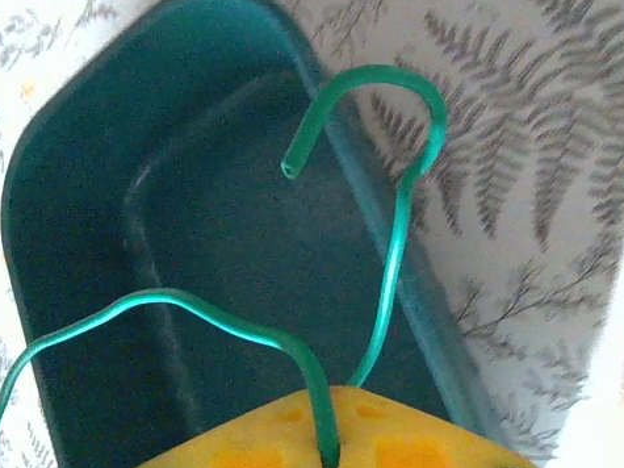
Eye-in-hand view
Looking through the camera, the teal bin at (227, 272) is about 9.5 inches away.
The actual distance between point (451, 203) and point (530, 186) is close to 1.1 inches.
Depth-wise, point (114, 24) exceeds point (58, 250) by 1.9 inches.
In camera coordinates, point (572, 368) has a depth of 6.8 inches.
Checking point (25, 118) against point (530, 186), the farther from the camera turns out to be point (25, 118).
Point (548, 427) appears at a camera distance of 7.1 inches.
The teal bin at (227, 272) and point (58, 250) sit about 3.1 inches from each other.
